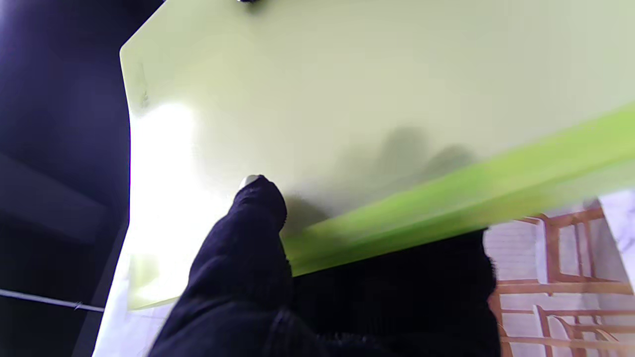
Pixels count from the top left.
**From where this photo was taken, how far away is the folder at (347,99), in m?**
0.15 m

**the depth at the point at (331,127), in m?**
0.15 m

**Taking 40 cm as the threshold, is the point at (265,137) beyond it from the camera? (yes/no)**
no

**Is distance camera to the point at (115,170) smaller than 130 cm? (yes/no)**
no

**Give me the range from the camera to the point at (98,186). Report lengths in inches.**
80 in

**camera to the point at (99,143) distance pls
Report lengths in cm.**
207 cm

